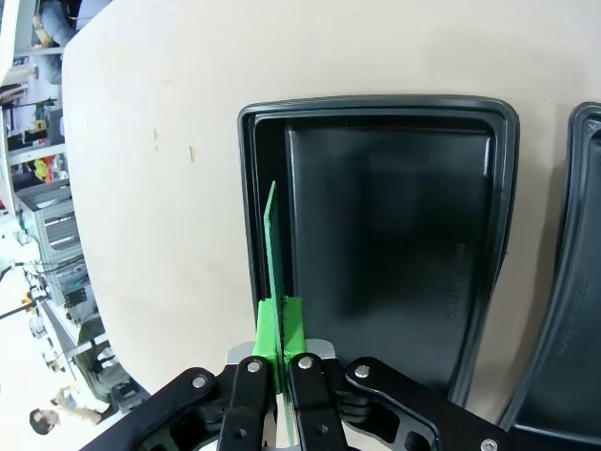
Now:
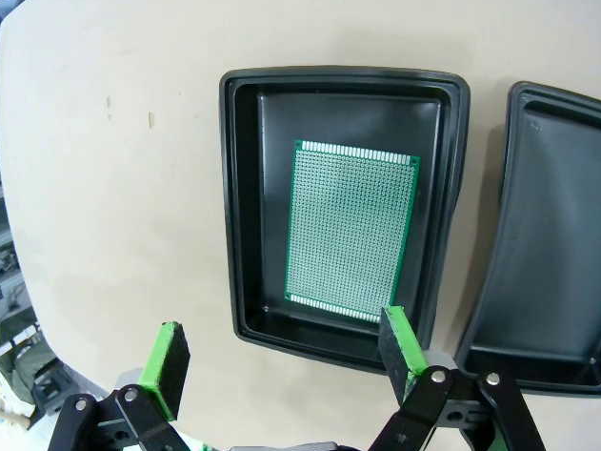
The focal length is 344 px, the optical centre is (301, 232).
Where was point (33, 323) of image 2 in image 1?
hidden
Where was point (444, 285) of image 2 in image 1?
[492, 354]
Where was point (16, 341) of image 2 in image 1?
[97, 342]
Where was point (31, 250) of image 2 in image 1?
[98, 266]
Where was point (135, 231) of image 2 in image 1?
[183, 262]
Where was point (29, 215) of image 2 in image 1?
[95, 234]
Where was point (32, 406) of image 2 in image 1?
[107, 404]
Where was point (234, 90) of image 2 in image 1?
[254, 125]
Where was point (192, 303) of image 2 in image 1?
[235, 339]
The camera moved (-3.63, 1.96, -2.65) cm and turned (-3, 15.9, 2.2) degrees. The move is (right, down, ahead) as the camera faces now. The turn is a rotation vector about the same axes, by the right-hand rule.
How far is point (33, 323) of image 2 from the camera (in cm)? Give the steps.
Same point in image 1: hidden, so can't triangulate
Estimated depth ~ 177.5 cm
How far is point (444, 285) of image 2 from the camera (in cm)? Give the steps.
Same point in image 1: (492, 354)
Lens distortion: too large to triangulate
Estimated depth ~ 21.4 cm
